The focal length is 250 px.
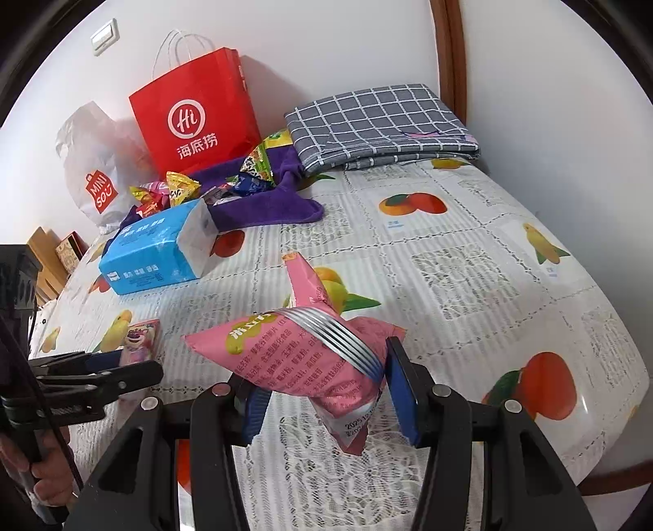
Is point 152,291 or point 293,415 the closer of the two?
point 293,415

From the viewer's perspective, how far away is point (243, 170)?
0.348 metres

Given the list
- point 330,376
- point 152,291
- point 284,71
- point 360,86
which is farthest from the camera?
point 360,86

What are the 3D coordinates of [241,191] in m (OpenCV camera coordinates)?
(-0.120, -0.115, 0.307)

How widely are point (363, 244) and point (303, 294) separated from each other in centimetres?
14.9

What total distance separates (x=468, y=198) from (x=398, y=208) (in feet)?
0.319

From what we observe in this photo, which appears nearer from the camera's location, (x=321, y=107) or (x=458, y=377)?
(x=458, y=377)

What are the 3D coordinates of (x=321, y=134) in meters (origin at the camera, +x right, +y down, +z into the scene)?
(-0.018, -0.255, 0.398)

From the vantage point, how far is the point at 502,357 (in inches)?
5.45

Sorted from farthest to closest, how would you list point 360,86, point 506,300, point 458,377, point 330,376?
point 360,86
point 506,300
point 458,377
point 330,376

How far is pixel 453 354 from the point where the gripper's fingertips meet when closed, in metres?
0.084

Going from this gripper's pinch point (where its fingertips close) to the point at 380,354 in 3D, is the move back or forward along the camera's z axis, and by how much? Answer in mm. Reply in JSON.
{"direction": "back", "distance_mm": 27}

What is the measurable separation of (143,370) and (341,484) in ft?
0.491

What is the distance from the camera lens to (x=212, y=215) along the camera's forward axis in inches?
11.44

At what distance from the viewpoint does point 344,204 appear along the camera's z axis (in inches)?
11.84

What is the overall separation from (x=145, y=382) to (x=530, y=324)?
0.938 feet

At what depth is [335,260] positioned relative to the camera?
23.2 cm

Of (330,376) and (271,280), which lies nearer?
(330,376)

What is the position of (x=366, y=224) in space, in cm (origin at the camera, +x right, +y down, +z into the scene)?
(3.7, -5.7, 26.3)

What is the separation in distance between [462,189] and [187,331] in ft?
1.180

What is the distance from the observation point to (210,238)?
0.280 meters

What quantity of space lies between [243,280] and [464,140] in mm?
443

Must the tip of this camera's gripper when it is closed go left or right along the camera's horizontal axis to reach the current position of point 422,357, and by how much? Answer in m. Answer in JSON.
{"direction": "right", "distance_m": 0.059}

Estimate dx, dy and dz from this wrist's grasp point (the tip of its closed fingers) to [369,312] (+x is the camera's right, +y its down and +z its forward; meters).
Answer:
(0.027, -0.011, 0.057)

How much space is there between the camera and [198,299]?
226 mm

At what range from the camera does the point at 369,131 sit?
1.321ft

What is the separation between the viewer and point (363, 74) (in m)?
0.424
